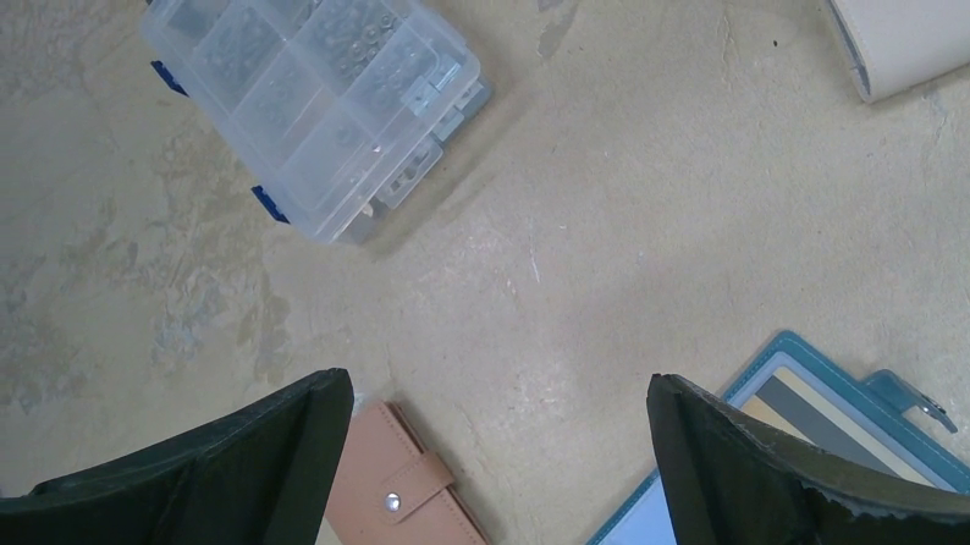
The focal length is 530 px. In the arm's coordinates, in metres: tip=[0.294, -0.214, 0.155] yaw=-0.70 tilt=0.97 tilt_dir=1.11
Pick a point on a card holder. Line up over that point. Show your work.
Card holder: pixel (404, 526)
Spot straight below the gripper: (594, 364)
Gap right in the picture ≈ -0.102 m
Gap up in the picture ≈ -0.090 m
Picture right, in the arm's axes = (cos(yaw), sin(yaw)) = (cos(-0.70), sin(-0.70)) = (0.765, -0.644)
Picture up, in the arm's axes = (-sin(yaw), cos(yaw)) = (0.644, 0.765)
Move = gap right × picture right + gap up × picture up = -0.102 × (0.765, -0.644) + (-0.090) × (0.644, 0.765) = (-0.136, -0.003) m
Goal = tip + move = (0.294, -0.214) + (-0.136, -0.003) = (0.158, -0.217) m
Distance to move = √((-0.136)² + (-0.003)²) = 0.136 m
Already lined up (within 0.02 m)? 0.136 ≥ 0.02, so no
